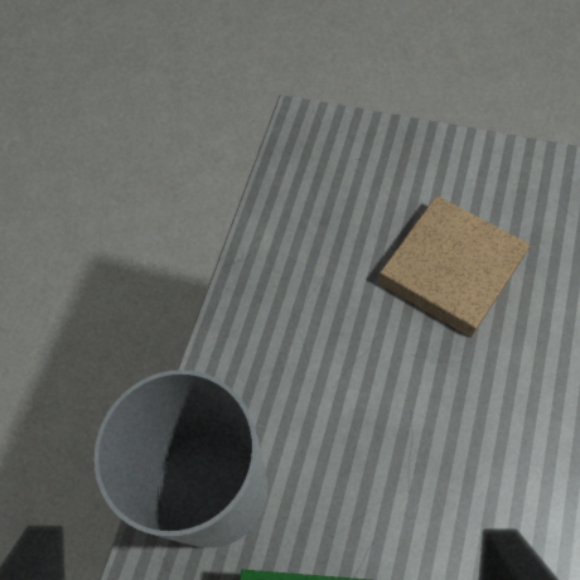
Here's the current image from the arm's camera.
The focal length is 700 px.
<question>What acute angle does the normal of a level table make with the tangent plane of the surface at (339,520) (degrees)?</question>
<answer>90</answer>
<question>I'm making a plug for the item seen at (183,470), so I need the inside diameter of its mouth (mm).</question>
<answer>86</answer>
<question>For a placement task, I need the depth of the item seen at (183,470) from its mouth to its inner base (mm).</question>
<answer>122</answer>
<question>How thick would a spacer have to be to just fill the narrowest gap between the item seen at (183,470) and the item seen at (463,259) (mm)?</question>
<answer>160</answer>
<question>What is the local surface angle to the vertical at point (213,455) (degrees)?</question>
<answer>90</answer>
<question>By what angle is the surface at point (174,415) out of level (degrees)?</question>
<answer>87</answer>
